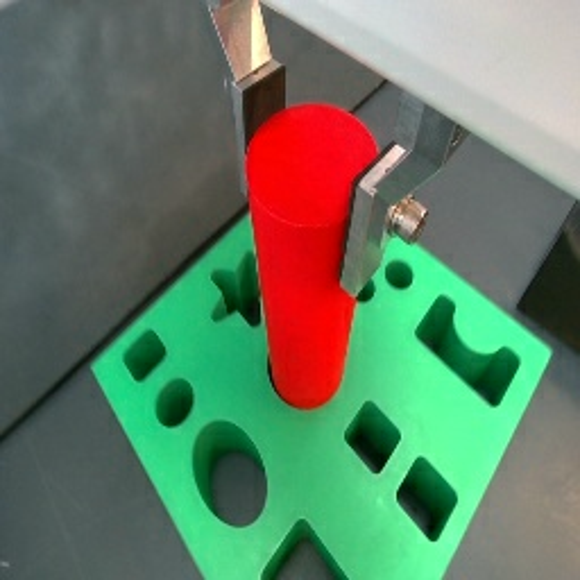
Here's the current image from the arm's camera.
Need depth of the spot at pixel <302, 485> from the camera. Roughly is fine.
8 inches.
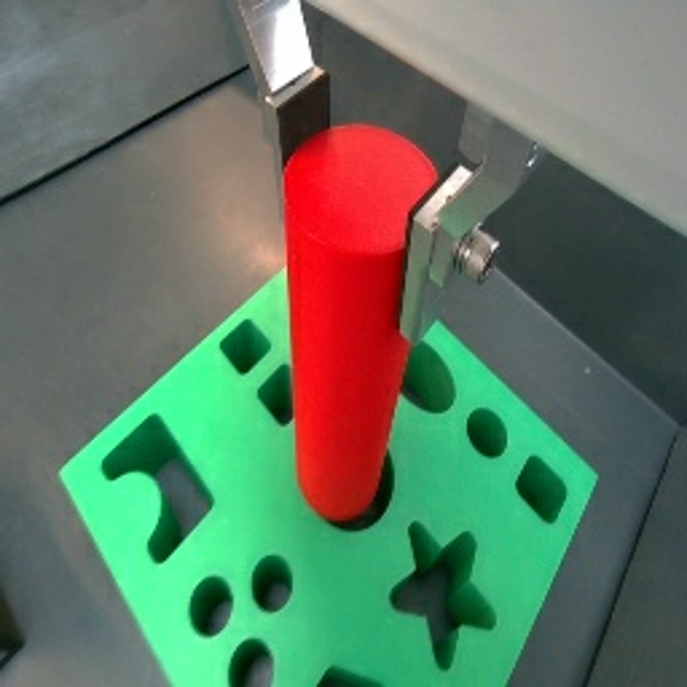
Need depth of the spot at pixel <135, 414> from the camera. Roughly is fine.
10 inches.
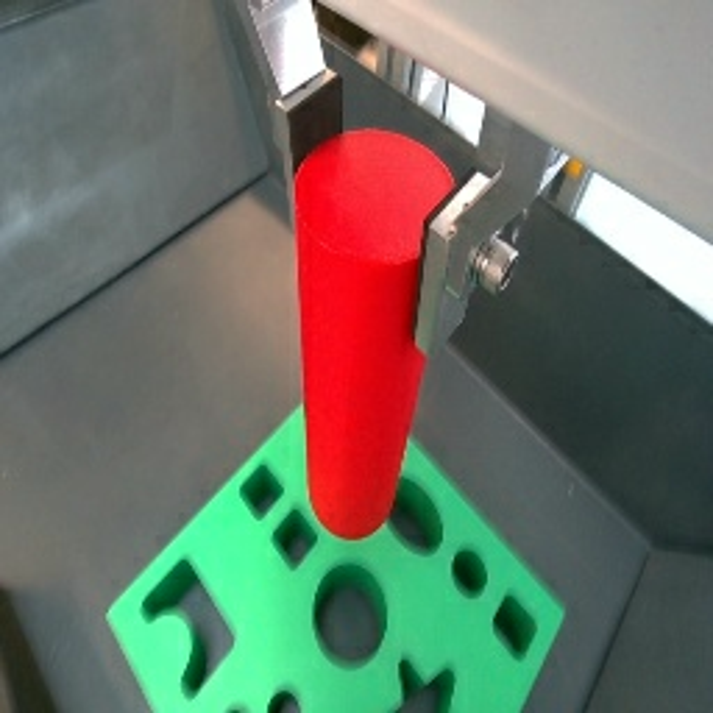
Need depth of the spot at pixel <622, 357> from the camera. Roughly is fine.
13 inches.
